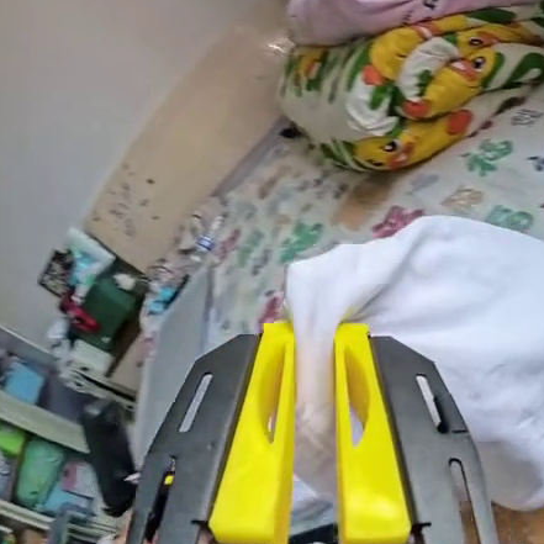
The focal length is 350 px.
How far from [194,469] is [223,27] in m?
2.29

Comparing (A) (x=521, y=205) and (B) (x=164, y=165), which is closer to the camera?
(A) (x=521, y=205)

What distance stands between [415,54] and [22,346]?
11.273 ft

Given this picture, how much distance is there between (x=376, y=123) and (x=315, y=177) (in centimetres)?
48.1

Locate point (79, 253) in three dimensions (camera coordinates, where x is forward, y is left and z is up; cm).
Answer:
(235.7, 139.8, 17.3)

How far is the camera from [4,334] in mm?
2610

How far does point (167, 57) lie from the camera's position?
187.4 cm

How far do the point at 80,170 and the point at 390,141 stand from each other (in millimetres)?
2141

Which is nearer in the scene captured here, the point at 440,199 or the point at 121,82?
the point at 440,199

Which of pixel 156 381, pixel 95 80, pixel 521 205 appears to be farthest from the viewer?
pixel 95 80

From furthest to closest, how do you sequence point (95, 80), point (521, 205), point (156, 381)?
point (95, 80), point (156, 381), point (521, 205)

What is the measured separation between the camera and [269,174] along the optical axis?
1.59m

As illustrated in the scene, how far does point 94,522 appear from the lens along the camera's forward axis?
2.05 metres

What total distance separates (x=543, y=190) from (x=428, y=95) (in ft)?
1.11

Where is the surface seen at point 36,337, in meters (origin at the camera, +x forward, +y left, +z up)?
(2.703, 2.119, -0.490)

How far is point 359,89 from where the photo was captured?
0.72m

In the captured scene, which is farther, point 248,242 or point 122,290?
point 122,290

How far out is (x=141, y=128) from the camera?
2.07 m

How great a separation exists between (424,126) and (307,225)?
45.7cm

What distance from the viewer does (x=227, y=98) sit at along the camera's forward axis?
1921 mm

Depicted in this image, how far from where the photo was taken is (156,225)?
2.36 metres

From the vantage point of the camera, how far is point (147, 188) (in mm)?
2236

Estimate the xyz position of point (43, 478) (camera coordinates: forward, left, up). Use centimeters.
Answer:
(216.4, 191.9, -153.9)
